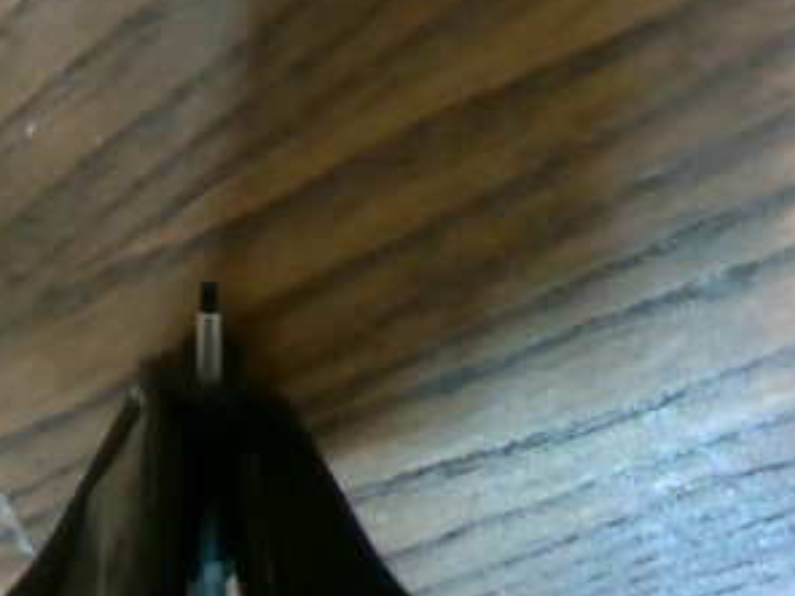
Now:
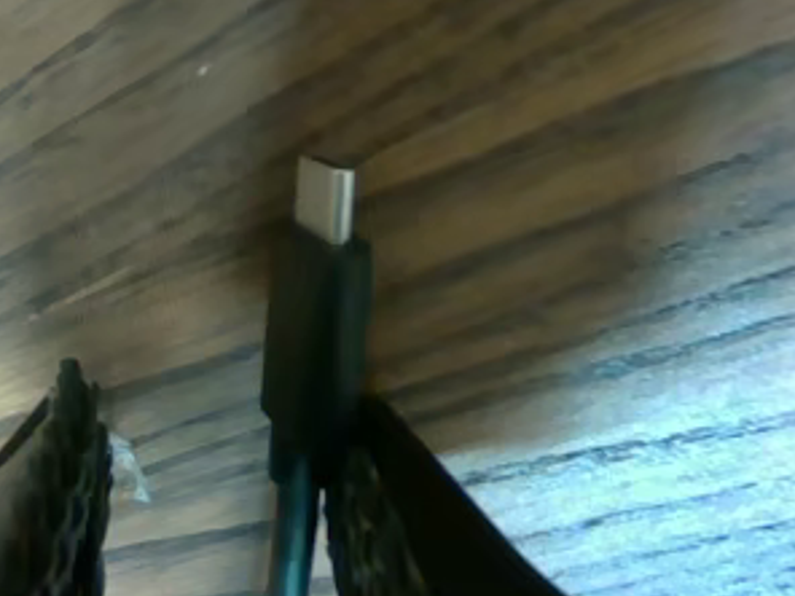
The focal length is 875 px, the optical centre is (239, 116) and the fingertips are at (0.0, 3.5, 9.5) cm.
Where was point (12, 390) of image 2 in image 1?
out of view
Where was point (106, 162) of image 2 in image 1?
out of view
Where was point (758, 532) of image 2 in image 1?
[604, 530]
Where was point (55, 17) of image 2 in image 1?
out of view
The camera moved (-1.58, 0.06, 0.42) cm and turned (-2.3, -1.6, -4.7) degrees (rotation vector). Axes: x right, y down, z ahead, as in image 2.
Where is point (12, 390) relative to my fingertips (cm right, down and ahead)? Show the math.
In image 1: out of view, so can't triangulate
Depth by eye: about 10.7 cm
Right of the camera = (x - centre x) * depth / focal length = (12 - 239) * 10.7 / 875 = -2.8 cm
Down from the camera = (y - centre y) * depth / focal length = (390 - 116) * 10.7 / 875 = 3.4 cm
Offset = (right, down, depth) - fingertips = (-2.8, 3.4, 10.7) - (0.0, 3.5, 9.5) = (-2.8, -0.1, 1.2) cm
Between the fingers? maybe
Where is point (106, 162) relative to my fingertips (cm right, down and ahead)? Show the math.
In image 1: out of view, so can't triangulate
Depth by eye: about 9.4 cm
Right of the camera = (x - centre x) * depth / focal length = (106 - 239) * 9.4 / 875 = -1.4 cm
Down from the camera = (y - centre y) * depth / focal length = (162 - 116) * 9.4 / 875 = 0.5 cm
Offset = (right, down, depth) - fingertips = (-1.4, 0.5, 9.4) - (0.0, 3.5, 9.5) = (-1.4, -3.0, -0.1) cm
Between the fingers? no
